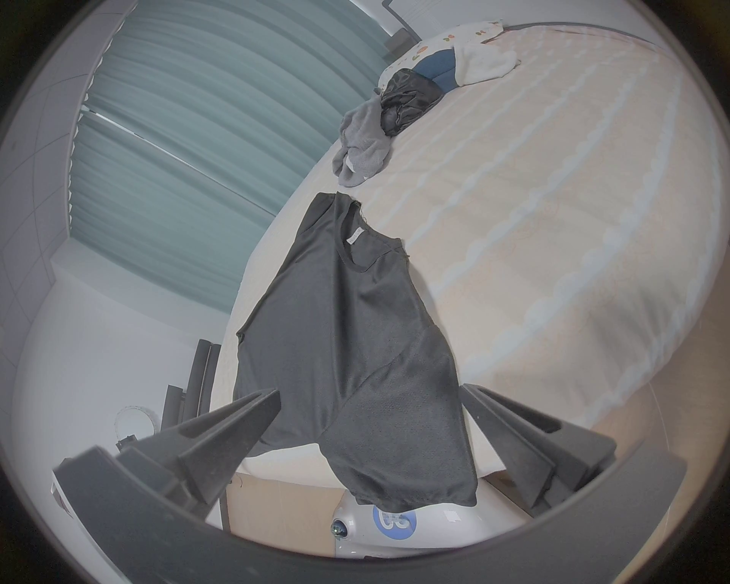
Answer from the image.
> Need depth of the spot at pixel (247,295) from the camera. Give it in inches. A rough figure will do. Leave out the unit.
33
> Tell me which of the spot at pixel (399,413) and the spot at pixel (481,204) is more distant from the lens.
spot at pixel (481,204)
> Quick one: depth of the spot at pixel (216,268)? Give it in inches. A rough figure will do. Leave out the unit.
72
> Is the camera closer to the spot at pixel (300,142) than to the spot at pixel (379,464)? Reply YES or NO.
NO
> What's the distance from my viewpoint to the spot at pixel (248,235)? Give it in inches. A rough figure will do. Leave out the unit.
65
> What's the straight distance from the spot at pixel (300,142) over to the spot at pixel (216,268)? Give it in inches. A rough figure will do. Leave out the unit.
61
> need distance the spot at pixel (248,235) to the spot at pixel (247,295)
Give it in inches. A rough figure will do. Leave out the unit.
45
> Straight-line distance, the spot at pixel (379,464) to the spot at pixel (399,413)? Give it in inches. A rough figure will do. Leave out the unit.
2
